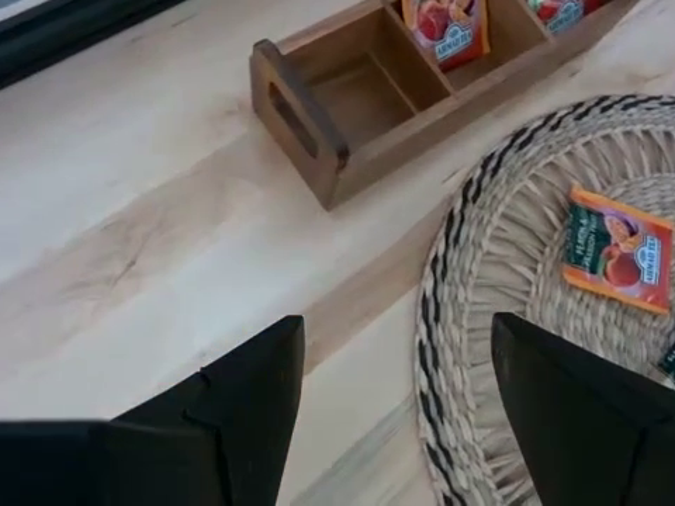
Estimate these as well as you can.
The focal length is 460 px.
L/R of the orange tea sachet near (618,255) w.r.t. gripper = right
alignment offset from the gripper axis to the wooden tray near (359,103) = left by 1.1 cm; up by 4.9 cm
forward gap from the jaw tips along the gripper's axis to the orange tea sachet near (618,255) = 16.6 cm
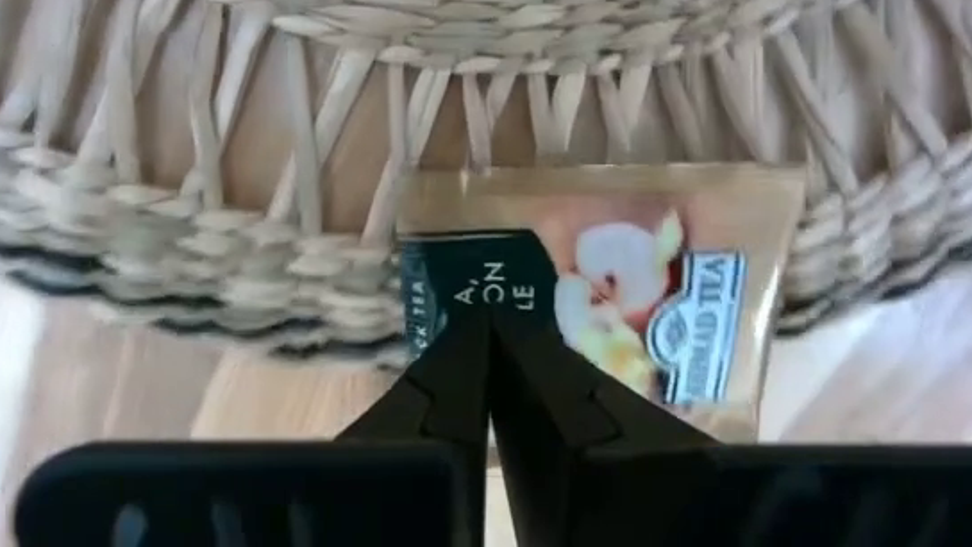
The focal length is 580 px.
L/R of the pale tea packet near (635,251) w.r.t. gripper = right
